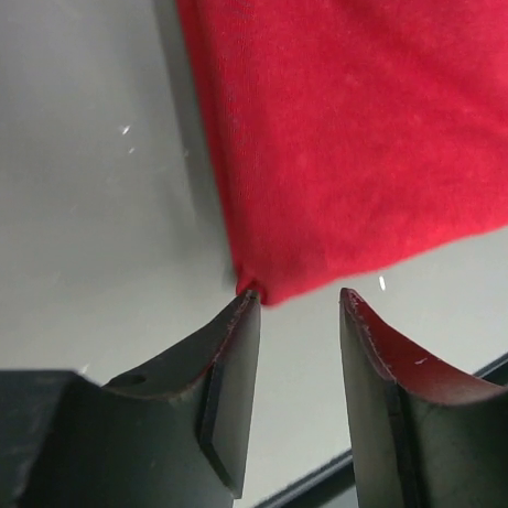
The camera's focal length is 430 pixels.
<question>How big is the gap between the gripper tips and the red cloth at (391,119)? (Unit: centimeters) Leave out the unit.</question>
<answer>8.6</answer>
